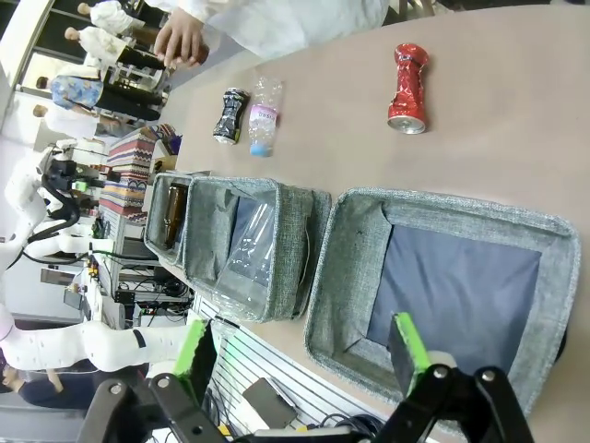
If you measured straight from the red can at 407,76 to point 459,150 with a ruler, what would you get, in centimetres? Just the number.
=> 12.3
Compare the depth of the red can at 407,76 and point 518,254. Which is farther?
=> red can at 407,76
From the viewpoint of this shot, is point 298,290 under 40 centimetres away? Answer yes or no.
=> no
